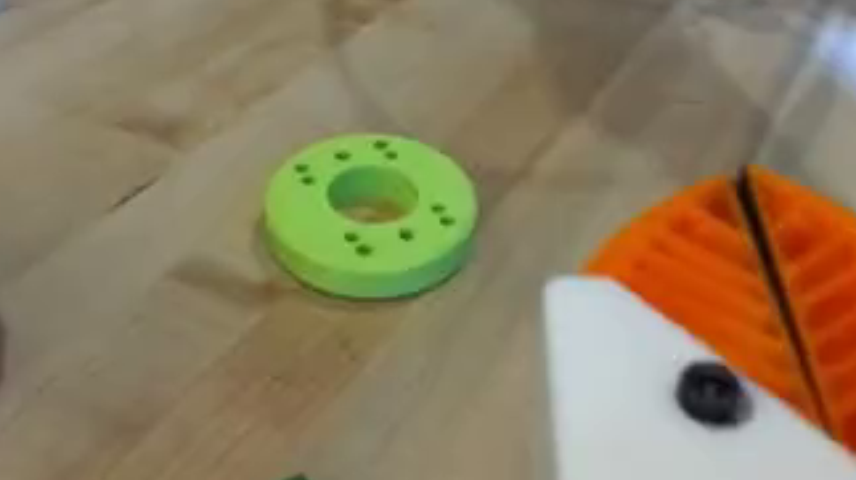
What's the depth of the lime-green disc at <372, 210> in this frame, in millimeters? Tell me briefly.
Answer:
The depth is 419 millimetres.
Teleop here, how wide is the lime-green disc at <372, 210> so I can set the jaws, in millimeters? Tell me briefly.
Answer:
Looks like 85 millimetres.
